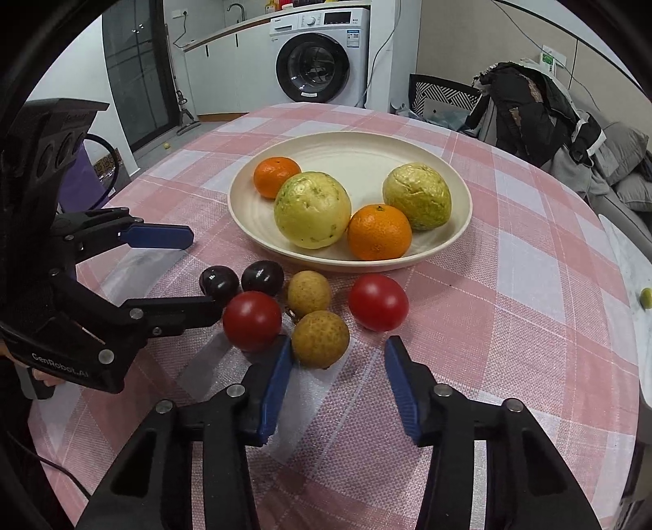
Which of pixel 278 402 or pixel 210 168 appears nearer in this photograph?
pixel 278 402

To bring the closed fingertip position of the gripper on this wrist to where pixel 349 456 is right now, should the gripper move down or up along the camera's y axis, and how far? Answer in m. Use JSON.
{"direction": "down", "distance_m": 0.045}

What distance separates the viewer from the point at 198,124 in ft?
5.700

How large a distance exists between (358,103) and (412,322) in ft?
4.499

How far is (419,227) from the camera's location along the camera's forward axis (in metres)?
0.163

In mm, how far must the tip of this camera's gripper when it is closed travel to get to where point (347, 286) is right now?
42

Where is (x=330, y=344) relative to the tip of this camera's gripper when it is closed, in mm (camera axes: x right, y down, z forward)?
(-4, -9, -21)

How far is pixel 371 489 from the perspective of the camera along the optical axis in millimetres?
86

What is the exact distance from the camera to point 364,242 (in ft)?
0.463

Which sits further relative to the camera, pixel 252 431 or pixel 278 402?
pixel 278 402

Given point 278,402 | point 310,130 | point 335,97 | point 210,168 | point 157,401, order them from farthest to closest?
point 335,97, point 310,130, point 210,168, point 157,401, point 278,402

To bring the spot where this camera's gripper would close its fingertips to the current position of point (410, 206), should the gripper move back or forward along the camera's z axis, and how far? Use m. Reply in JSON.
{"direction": "forward", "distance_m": 0.021}

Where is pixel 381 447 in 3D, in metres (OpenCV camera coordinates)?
(0.021, 0.078, 0.099)

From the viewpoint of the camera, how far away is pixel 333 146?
0.244 m

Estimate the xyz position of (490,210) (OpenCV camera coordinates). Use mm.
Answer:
(150, -70, 206)

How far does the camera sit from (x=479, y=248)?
0.571ft

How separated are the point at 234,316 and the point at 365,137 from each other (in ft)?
0.756

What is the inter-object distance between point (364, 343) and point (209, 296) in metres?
0.091

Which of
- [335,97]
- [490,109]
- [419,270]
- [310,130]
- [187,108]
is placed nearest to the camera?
[419,270]

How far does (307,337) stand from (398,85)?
1.508 meters

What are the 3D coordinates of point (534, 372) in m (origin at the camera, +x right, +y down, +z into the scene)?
(0.124, 0.057, 0.113)

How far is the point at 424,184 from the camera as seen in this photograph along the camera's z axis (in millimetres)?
142

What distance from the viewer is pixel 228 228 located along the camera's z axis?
18.6 cm

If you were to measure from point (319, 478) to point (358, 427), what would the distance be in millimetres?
32

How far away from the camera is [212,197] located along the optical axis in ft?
0.707

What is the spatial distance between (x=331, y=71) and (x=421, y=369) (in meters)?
1.650

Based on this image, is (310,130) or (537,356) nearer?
(537,356)
